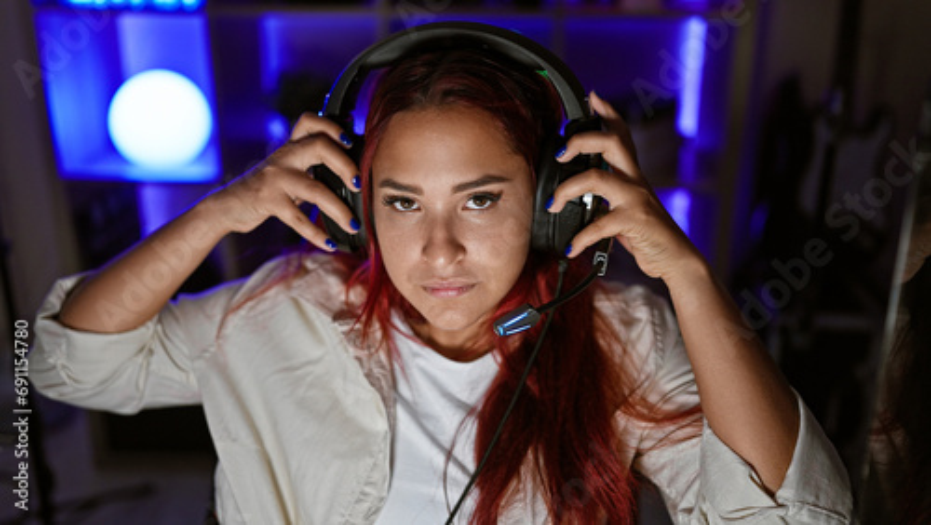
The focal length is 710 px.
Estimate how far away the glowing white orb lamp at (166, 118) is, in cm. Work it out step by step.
Endpoints: (106, 121), (213, 121)
Physical size ≈ 29.5 cm
Size in pixels = 213 − 106 = 107 px
Depth = focal length × physical size ÷ size in pixels = 710 × 29.5 ÷ 107 = 195.7 cm
